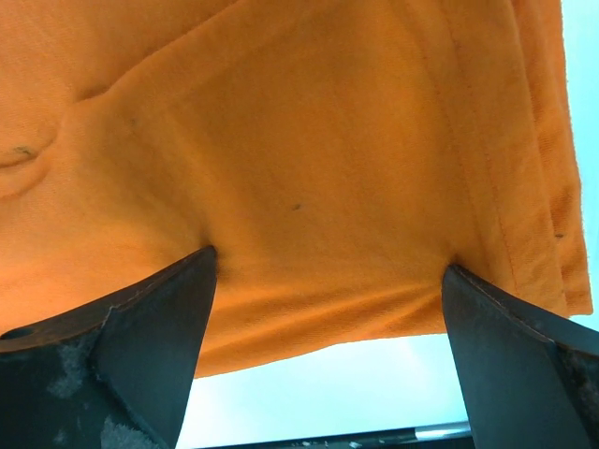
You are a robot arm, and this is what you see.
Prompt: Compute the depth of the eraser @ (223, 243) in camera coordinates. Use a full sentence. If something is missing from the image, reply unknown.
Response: unknown

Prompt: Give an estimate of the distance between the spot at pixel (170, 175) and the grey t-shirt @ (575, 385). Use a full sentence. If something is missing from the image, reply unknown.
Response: unknown

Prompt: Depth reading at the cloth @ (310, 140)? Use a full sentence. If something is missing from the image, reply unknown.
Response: The cloth @ (310, 140) sits 4.6 inches from the camera.

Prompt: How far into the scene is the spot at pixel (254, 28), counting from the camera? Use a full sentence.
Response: From the lens, the spot at pixel (254, 28) is about 4.0 inches away.

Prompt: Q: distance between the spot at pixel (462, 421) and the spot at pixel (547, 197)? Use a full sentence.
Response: The direct distance between the spot at pixel (462, 421) and the spot at pixel (547, 197) works out to 6.4 inches.

